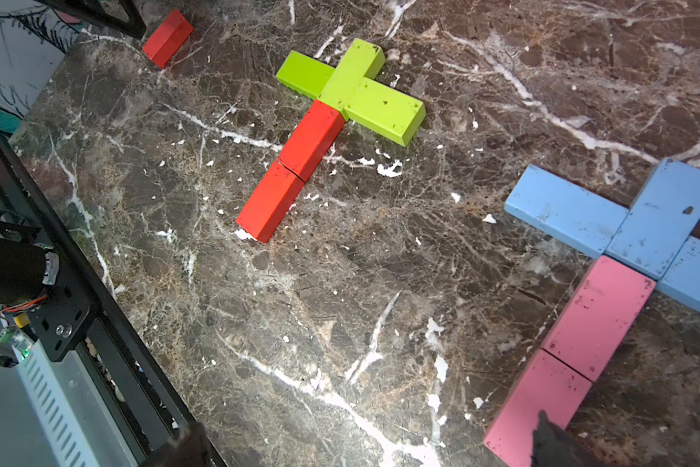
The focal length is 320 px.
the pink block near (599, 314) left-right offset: right: 5 inches
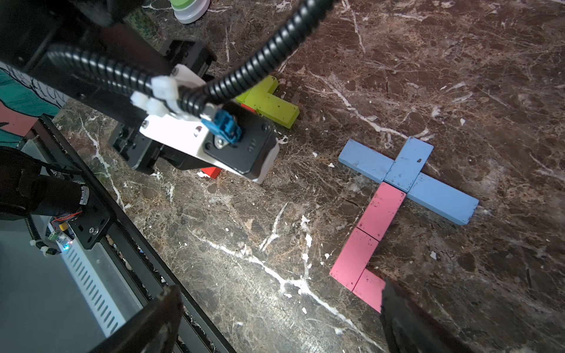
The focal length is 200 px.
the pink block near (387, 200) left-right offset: right: 5 inches
